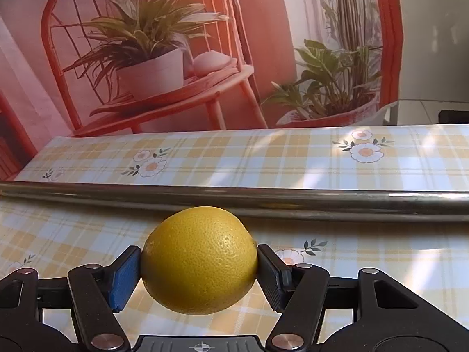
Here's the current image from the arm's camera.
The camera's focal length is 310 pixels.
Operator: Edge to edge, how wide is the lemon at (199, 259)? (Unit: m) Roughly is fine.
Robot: About 0.05 m.
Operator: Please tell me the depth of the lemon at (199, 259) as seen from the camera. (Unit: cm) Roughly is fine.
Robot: About 11 cm.
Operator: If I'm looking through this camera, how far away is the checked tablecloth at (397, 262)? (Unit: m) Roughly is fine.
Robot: About 0.20 m.
